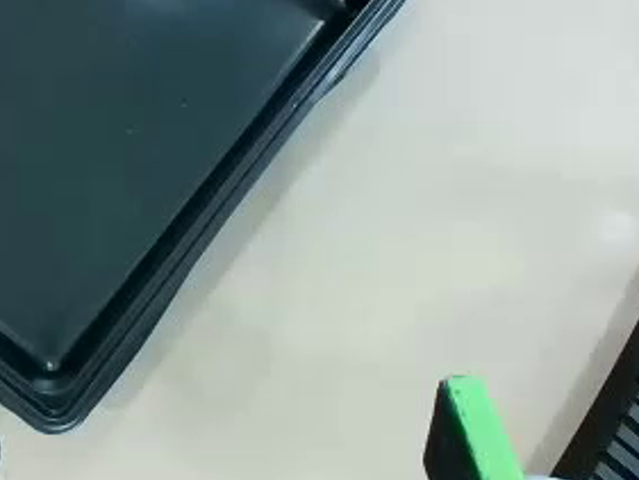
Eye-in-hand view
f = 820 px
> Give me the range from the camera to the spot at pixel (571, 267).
~0.308m
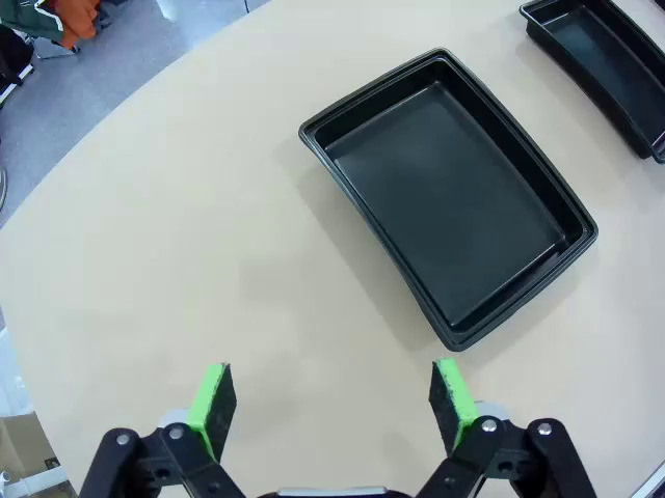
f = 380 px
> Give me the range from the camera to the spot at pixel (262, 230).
~0.279m
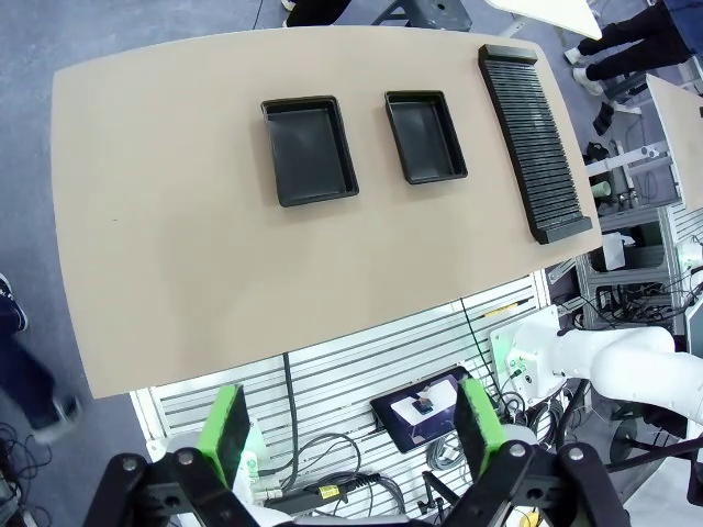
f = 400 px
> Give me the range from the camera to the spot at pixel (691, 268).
~1.303m
